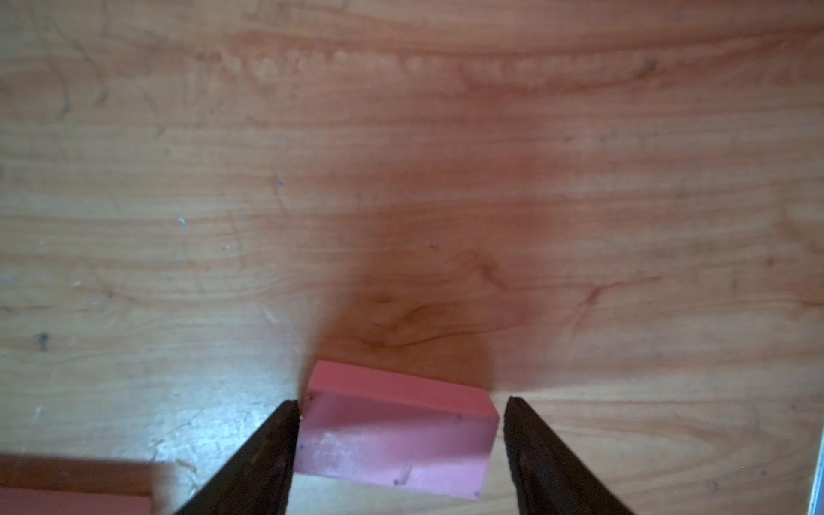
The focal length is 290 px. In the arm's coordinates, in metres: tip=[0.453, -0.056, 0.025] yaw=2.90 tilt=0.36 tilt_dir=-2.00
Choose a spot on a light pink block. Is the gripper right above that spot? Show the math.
Light pink block: at (392, 445)
Where the gripper would land: (405, 417)
Offset right in the picture ≈ -0.005 m
Offset up in the picture ≈ -0.002 m
Picture right, in the arm's axes = (cos(yaw), sin(yaw)) = (cos(2.90), sin(2.90)) = (-0.971, 0.239)
Picture up, in the arm's axes = (-sin(yaw), cos(yaw)) = (-0.239, -0.971)
Move = offset right × picture right + offset up × picture up = -0.005 × (-0.971, 0.239) + (-0.002) × (-0.239, -0.971) = (0.005, 0.001) m
Target = tip + move = (0.453, -0.056) + (0.005, 0.001) = (0.458, -0.055) m
Length of the move = √(0.005² + 0.001²) = 0.005 m
Lined up (within 0.02 m)? 0.005 < 0.02, so yes
